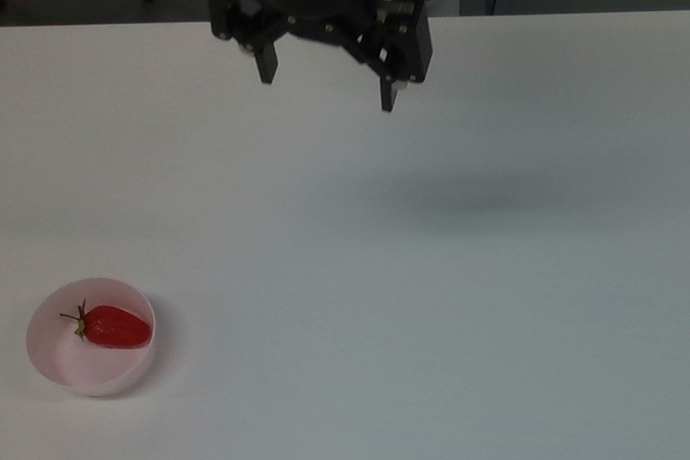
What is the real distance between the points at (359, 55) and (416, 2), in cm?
5.4
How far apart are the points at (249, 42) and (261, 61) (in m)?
0.02
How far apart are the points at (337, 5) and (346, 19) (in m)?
0.04
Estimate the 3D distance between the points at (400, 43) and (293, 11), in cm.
7.5
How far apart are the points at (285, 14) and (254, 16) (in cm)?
6.2
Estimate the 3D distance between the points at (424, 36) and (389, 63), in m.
0.03
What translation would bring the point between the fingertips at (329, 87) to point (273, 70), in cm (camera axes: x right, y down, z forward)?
-4.2, -1.3, -0.1
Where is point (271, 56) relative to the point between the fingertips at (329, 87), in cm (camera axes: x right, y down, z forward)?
-4.1, -1.9, -1.2
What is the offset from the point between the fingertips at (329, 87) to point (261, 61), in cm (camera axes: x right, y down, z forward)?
-4.5, -1.0, -2.8
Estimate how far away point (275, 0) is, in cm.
55.3
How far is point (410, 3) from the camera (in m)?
0.59
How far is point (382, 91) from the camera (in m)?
0.65
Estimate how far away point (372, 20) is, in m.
0.59
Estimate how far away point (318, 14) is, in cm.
55.9
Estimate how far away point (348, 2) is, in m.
0.56
